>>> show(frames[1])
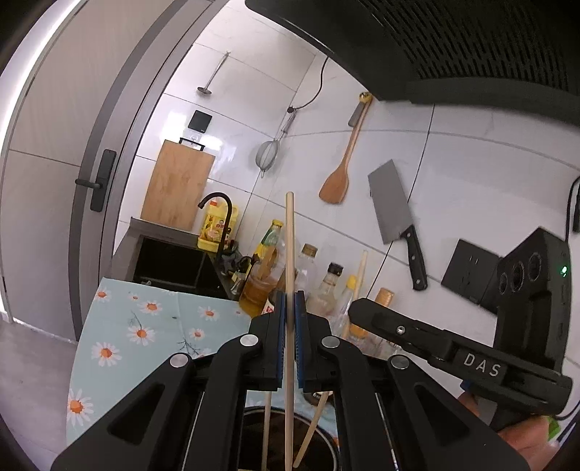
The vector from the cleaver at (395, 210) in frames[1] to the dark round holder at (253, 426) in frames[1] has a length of four hundred forty-six millimetres.
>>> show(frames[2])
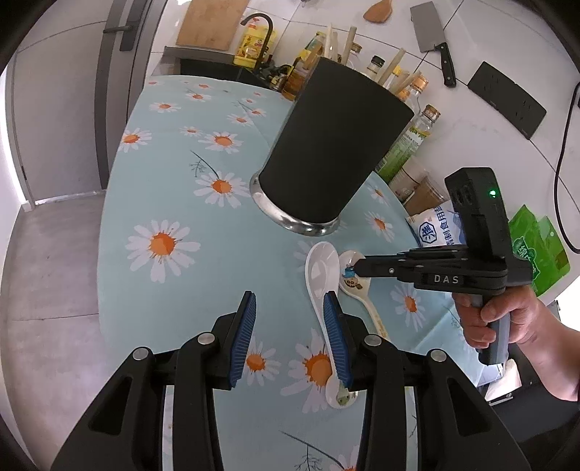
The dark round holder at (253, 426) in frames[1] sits one hundred fifty-two millimetres from the camera.
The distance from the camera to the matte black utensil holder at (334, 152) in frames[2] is one hundred seventy-eight millimetres.
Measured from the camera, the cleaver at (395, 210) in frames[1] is four hundred thirty-two millimetres away.
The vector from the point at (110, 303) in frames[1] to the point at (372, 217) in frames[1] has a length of six hundred thirty-six millimetres.
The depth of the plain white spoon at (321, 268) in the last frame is one hundred ninety-one millimetres.
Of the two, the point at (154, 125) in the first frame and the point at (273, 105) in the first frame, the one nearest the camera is the point at (154, 125) in the first frame.
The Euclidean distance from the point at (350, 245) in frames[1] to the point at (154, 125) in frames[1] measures nine hundred twenty-four millimetres.
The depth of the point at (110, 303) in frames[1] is three hundred sixty-nine millimetres.
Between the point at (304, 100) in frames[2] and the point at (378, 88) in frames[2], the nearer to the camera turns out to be the point at (378, 88) in frames[2].
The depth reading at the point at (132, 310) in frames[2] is one hundred twenty-one millimetres.
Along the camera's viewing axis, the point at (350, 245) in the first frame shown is five hundred twenty-seven millimetres out.
